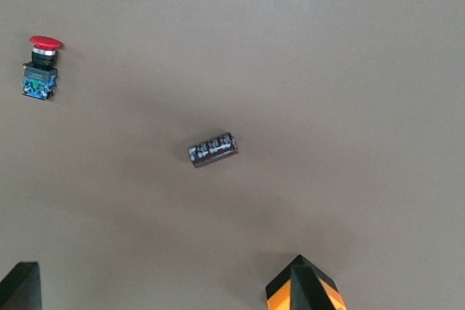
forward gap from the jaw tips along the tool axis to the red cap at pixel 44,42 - 39.6cm.
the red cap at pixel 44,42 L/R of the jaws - Left.
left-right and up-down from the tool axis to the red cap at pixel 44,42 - 18.1cm to the left, 11.5cm up.
